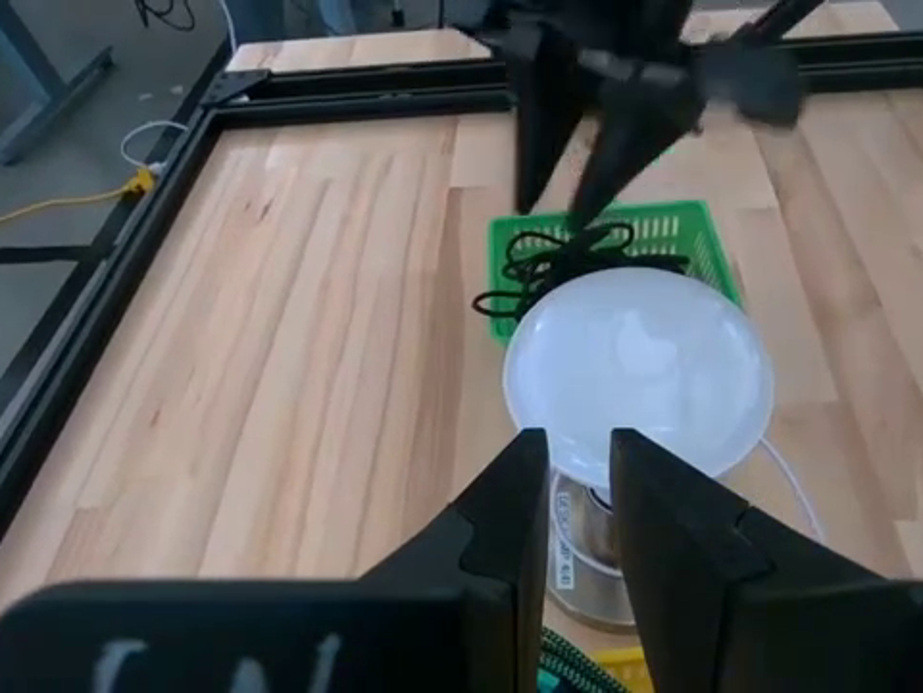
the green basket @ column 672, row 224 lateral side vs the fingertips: right
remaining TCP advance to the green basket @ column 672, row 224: 355 millimetres
